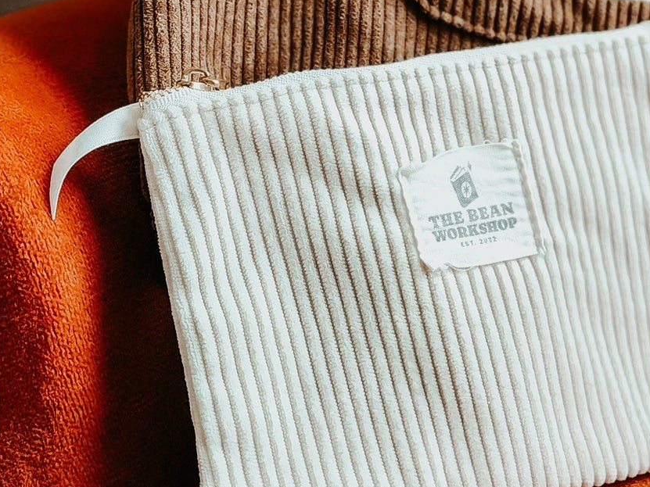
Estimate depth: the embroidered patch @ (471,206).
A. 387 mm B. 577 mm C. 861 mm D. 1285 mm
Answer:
B
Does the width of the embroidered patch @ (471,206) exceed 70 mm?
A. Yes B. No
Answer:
B
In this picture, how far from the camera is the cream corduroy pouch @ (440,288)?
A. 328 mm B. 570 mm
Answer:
B
